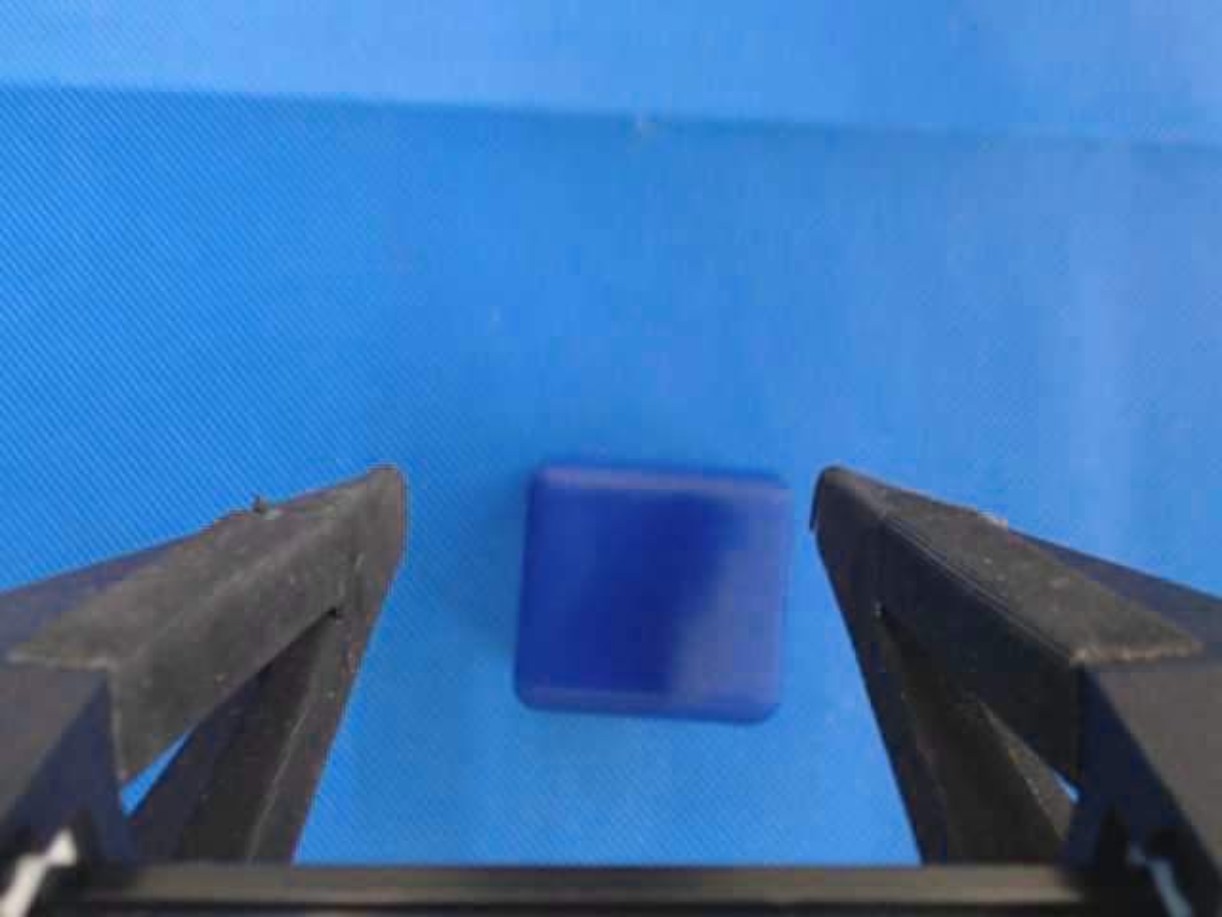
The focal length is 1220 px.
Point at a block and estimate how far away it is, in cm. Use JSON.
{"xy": [653, 595], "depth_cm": 18.3}
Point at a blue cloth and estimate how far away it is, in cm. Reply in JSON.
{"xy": [611, 287], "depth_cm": 22.4}
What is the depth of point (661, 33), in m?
0.23
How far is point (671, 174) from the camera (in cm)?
22.5
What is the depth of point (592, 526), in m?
0.18
